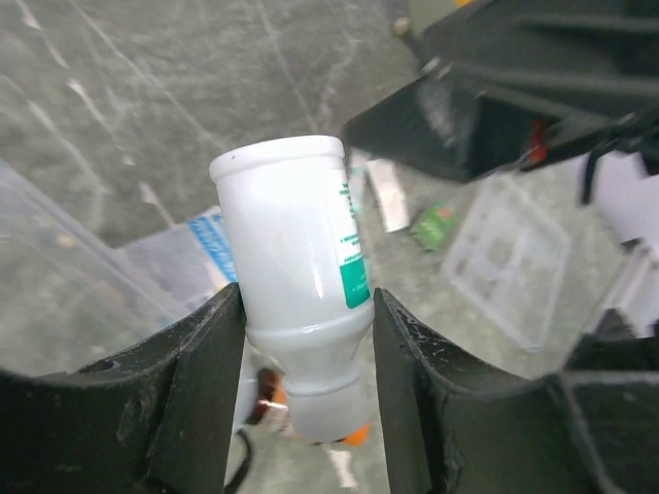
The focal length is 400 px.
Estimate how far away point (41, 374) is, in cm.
27.9
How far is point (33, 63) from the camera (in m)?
0.351
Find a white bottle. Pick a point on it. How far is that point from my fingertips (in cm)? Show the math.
Where the fingertips would meet: at (331, 300), depth ≈ 14.9 cm
White bottle: at (282, 187), depth ≈ 12.0 cm
Forward = object depth - fingertip depth = 12.0 - 14.9 = -2.9 cm
Right of the fingertips ≈ -1.5 cm
Down from the fingertips ≈ -3.7 cm
Total distance = √(forward² + right² + down²) = √((-2.9)² + (-1.5)² + (-3.7)²) = 4.9 cm
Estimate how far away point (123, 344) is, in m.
0.307
